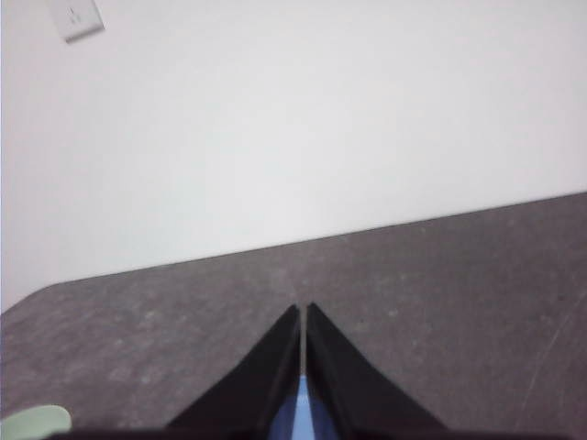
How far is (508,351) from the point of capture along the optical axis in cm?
41.6

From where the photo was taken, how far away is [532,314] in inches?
17.94

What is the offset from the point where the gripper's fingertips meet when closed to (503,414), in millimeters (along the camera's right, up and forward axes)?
(170, -137, 229)

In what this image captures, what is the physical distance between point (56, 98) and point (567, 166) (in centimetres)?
91.7

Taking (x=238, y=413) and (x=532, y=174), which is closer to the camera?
(x=238, y=413)

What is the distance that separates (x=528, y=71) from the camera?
0.640 metres

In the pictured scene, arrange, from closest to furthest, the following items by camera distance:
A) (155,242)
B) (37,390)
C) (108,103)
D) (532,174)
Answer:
(37,390)
(532,174)
(108,103)
(155,242)

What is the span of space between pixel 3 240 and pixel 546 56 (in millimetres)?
1123

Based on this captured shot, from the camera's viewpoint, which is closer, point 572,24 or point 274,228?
point 572,24

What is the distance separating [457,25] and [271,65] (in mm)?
298

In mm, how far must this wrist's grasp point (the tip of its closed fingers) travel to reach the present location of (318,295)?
493

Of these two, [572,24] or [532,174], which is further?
[532,174]

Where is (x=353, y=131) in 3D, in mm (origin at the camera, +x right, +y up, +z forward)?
(92, 152, 718)

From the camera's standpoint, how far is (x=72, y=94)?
0.778m

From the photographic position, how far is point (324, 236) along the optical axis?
2.636ft

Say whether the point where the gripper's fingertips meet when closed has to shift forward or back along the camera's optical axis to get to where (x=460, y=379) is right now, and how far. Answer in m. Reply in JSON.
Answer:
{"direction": "forward", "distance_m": 0.275}

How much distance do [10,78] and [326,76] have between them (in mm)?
604

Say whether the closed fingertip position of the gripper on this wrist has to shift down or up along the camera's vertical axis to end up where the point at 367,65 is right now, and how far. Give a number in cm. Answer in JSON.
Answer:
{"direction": "up", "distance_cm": 27.9}

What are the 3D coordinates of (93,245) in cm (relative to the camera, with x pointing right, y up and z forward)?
(-44.9, -5.7, 89.8)

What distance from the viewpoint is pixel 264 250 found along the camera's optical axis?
0.819 m

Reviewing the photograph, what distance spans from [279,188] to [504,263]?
0.402m

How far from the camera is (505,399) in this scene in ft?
1.198

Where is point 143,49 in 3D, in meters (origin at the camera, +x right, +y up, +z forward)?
(-0.274, 0.296, 0.724)

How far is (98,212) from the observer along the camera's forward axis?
0.864 m

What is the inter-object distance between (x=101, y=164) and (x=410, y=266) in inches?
24.43

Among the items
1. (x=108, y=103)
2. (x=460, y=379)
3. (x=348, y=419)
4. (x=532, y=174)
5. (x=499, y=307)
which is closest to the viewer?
(x=348, y=419)

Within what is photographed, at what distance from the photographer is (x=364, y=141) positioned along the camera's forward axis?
72.1 cm
